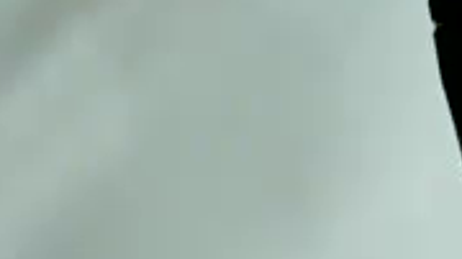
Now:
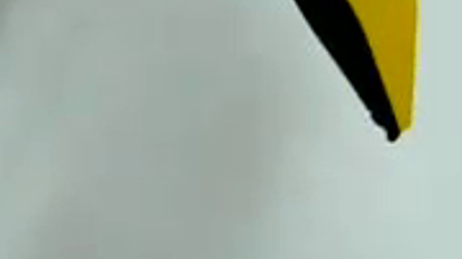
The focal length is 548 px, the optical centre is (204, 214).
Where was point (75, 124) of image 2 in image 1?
[155, 97]
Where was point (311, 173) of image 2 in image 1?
[355, 219]
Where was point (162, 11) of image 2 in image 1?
[267, 27]
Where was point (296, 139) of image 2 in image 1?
[351, 185]
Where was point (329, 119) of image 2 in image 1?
[384, 177]
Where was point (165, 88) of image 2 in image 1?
[249, 96]
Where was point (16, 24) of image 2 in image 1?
out of view
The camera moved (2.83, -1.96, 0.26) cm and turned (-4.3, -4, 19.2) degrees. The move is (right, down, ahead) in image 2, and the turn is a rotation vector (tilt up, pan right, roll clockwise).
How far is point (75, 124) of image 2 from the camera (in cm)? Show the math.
Same point in image 1: (155, 97)
Lens distortion: small
Corrected for the turn = (155, 97) rotated by (4.3, 4, -19.2) degrees = (149, 72)
Parallax in x = 149 - 75 = 74 px
Pixels from centre = 149 - 204 = -55 px
Depth = (focal length × move right - pixels from centre × move ahead) / parallax = (548 × 2.83 - (-55) × 0.26) / 74 = (1550.84 - (-14.3)) / 74 = 1565.14 / 74 = 21.2 cm
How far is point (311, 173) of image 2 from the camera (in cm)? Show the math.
Same point in image 1: (355, 219)
Lens distortion: small
Corrected for the turn = (355, 219) rotated by (4.3, 4, -19.2) degrees = (383, 120)
Parallax in x = 383 - 311 = 72 px
Pixels from centre = 383 - 204 = 179 px
Depth = (focal length × move right - pixels from centre × move ahead) / parallax = (548 × 2.83 - 179 × 0.26) / 72 = (1550.84 - 46.54) / 72 = 1504.3 / 72 = 20.9 cm
